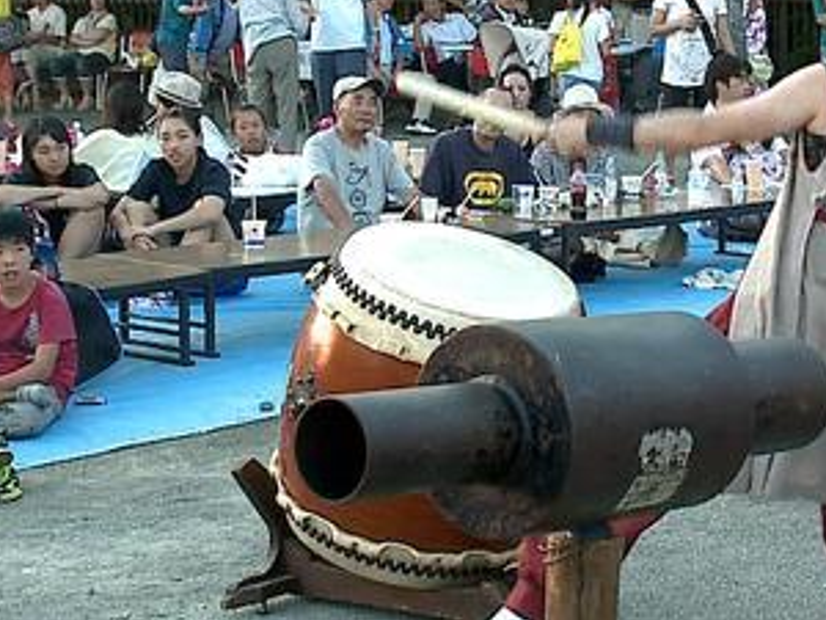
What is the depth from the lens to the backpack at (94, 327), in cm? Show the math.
Opposite edges: (70, 282), (88, 382)
Real size parallel to the image plane ≈ 35.8 cm
Size in the image = √((88 - 70)² + (382 - 282)²) = 102 px
Focal length ≈ 2000 px
Depth = focal length × real size / size in the image = 2000 × 35.8 / 102 = 702.0 cm
